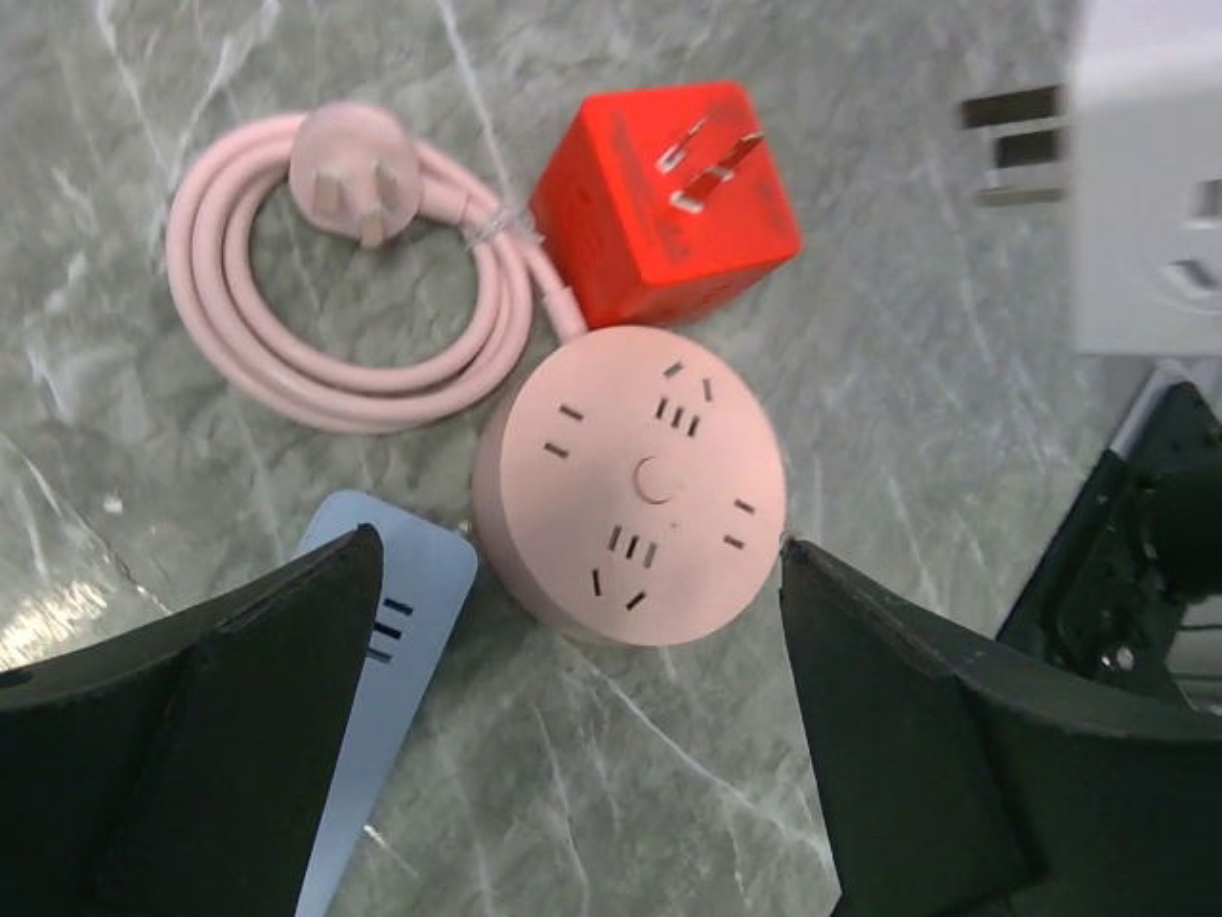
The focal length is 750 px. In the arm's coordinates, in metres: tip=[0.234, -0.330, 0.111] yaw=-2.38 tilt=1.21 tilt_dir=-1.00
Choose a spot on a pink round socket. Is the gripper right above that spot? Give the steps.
Pink round socket: at (631, 480)
Where the gripper would land: (487, 584)
Offset right in the image ≈ 0.042 m
Offset up in the image ≈ 0.034 m
Image right, in the arm's axes = (cos(yaw), sin(yaw)) = (cos(-2.38), sin(-2.38)) = (-0.724, -0.690)
Image up, in the arm's axes = (-sin(yaw), cos(yaw)) = (0.690, -0.724)
Move = offset right × image right + offset up × image up = 0.042 × (-0.724, -0.690) + 0.034 × (0.690, -0.724) = (-0.007, -0.054) m
Goal = tip + move = (0.234, -0.330) + (-0.007, -0.054) = (0.227, -0.384) m
Distance to move = √((-0.007)² + (-0.054)²) = 0.054 m
Lined up (within 0.02 m)? 0.054 ≥ 0.02, so no
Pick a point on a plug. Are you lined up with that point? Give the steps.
Plug: at (667, 201)
Where the gripper would land: (487, 584)
Offset right in the image ≈ 0.036 m
Offset up in the image ≈ 0.109 m
Image right, in the arm's axes = (cos(yaw), sin(yaw)) = (cos(-2.38), sin(-2.38)) = (-0.724, -0.690)
Image up, in the arm's axes = (-sin(yaw), cos(yaw)) = (0.690, -0.724)
Move = offset right × image right + offset up × image up = 0.036 × (-0.724, -0.690) + 0.109 × (0.690, -0.724) = (0.049, -0.104) m
Goal = tip + move = (0.234, -0.330) + (0.049, -0.104) = (0.283, -0.434) m
Distance to move = √(0.049² + (-0.104)²) = 0.115 m
Lined up (within 0.02 m)? 0.115 ≥ 0.02, so no
